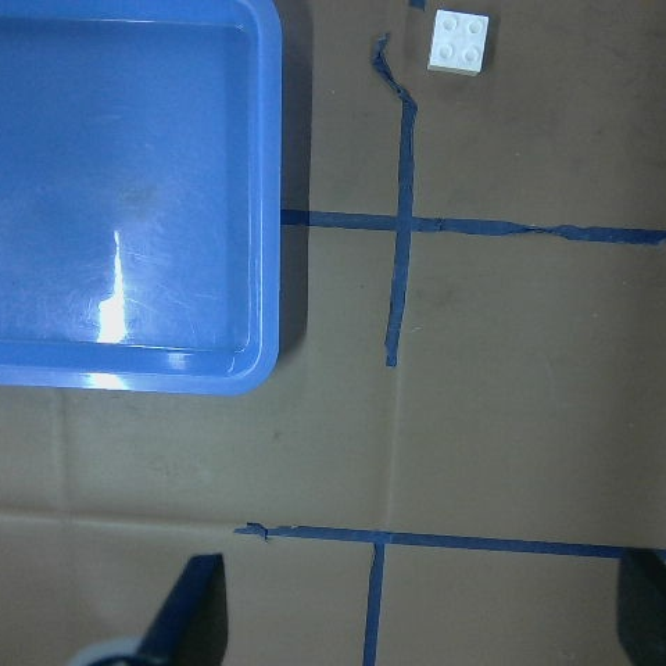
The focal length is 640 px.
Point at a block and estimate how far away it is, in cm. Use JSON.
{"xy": [458, 33], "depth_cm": 38.7}
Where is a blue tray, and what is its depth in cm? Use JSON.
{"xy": [104, 153], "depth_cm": 42.7}
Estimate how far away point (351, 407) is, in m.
0.468
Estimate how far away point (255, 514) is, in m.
0.491
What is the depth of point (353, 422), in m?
0.471
